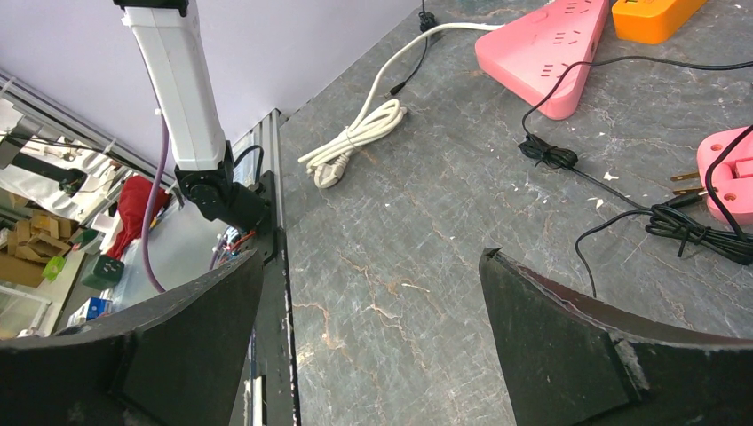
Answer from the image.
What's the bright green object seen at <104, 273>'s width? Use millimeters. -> About 74 mm.
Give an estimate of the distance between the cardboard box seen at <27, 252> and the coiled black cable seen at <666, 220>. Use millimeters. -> About 5174 mm.
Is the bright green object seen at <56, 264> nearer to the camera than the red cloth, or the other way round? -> The red cloth.
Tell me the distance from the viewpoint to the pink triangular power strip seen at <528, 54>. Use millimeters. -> About 377 mm.
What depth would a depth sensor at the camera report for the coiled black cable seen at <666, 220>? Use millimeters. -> About 255 mm.
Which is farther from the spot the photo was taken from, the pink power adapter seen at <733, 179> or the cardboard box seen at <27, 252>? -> The cardboard box.
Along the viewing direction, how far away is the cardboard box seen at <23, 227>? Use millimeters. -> About 3845 mm.
